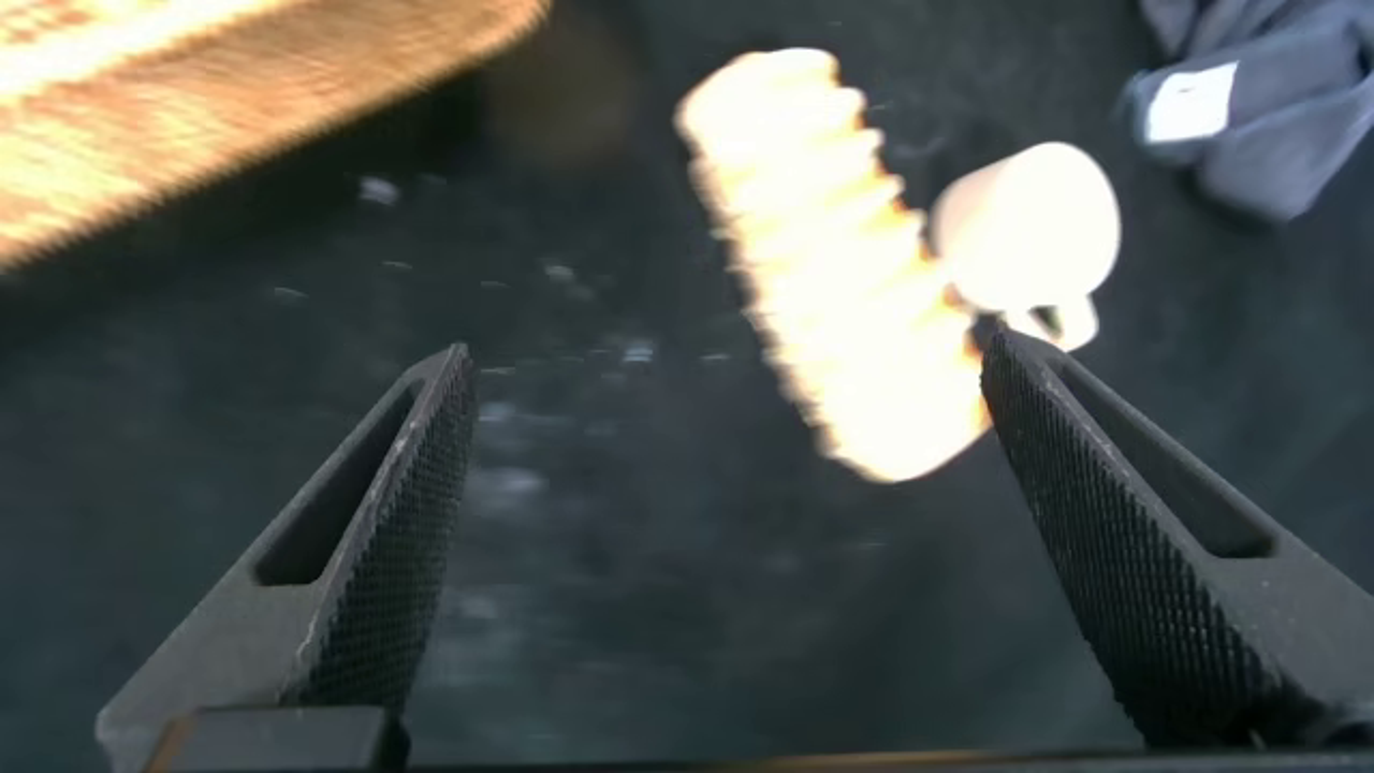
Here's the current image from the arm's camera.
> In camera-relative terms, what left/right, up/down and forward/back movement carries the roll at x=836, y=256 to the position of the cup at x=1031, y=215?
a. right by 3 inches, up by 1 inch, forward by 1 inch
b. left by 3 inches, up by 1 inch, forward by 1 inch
a. right by 3 inches, up by 1 inch, forward by 1 inch
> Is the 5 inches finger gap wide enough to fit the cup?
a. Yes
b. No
a. Yes
